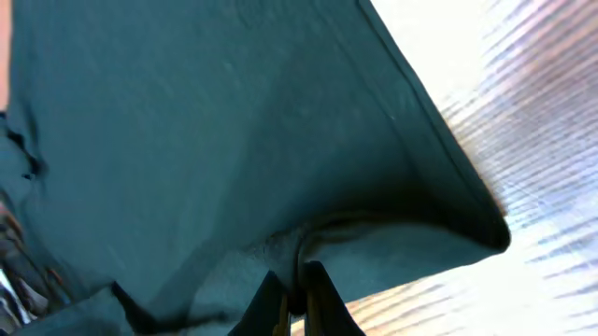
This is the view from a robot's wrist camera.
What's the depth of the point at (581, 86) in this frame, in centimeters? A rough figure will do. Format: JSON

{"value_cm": 11}

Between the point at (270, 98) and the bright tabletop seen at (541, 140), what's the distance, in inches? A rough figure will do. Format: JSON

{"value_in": 5}

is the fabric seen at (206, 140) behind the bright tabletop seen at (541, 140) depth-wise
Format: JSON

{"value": true}

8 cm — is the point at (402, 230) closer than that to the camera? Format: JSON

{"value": false}

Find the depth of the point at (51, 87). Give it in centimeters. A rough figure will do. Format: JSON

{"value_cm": 30}

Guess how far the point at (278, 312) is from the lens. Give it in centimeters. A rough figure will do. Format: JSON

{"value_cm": 6}

